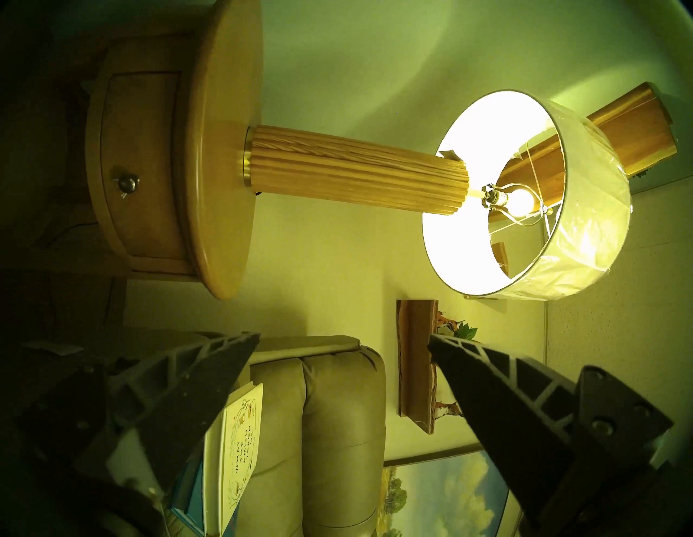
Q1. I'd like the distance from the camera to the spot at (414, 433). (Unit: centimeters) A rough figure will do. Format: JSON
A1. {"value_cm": 132}

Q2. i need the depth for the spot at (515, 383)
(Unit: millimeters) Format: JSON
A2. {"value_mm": 65}

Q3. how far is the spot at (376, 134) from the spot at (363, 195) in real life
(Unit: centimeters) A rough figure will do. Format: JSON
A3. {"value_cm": 55}

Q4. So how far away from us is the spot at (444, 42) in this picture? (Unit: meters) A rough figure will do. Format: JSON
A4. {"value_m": 0.53}

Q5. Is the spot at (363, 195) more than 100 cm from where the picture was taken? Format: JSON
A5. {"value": false}

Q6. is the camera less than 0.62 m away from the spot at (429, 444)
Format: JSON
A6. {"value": false}

